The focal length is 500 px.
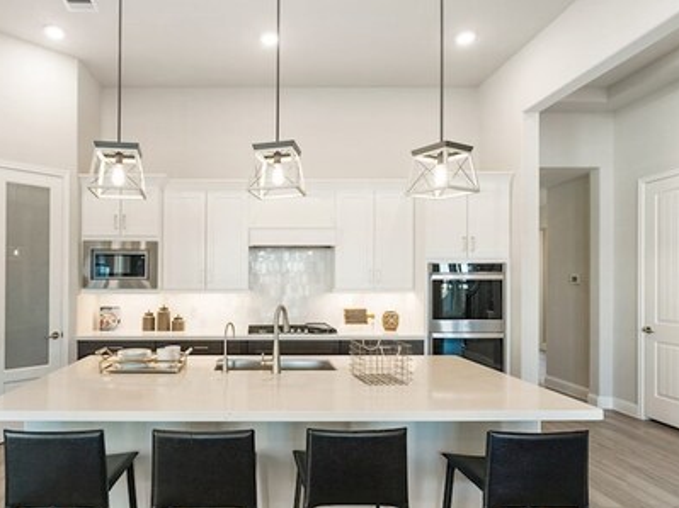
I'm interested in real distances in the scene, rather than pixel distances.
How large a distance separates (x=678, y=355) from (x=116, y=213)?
226 inches

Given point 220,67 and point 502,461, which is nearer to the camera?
point 502,461

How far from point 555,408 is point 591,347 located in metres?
4.69

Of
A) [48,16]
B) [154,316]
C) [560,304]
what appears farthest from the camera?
[560,304]

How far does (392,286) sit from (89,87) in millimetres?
3752

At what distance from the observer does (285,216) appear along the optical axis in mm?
5198

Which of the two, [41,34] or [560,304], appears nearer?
[41,34]

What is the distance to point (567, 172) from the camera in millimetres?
6605

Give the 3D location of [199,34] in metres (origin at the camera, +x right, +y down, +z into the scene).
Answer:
(-1.26, -1.93, 4.41)

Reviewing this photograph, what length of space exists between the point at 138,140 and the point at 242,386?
13.0 feet

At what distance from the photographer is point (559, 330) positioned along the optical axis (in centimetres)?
725

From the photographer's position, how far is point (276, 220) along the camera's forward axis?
5.19 metres

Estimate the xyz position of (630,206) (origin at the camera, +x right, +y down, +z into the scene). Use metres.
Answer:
(3.13, -0.50, 6.14)

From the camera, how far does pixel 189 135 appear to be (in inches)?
216

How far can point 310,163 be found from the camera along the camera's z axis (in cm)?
575

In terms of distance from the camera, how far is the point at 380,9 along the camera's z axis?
428 cm

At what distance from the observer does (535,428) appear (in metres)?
2.62

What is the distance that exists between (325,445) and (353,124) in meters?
4.52

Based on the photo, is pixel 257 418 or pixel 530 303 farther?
pixel 530 303

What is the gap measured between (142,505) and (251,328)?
2858 mm

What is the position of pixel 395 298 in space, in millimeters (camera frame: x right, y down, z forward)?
(571, 496, 5603)

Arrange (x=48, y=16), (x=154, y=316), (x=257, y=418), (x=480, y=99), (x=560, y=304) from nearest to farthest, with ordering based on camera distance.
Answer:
(x=257, y=418)
(x=48, y=16)
(x=154, y=316)
(x=480, y=99)
(x=560, y=304)

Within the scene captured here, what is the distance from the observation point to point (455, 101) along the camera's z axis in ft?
20.0
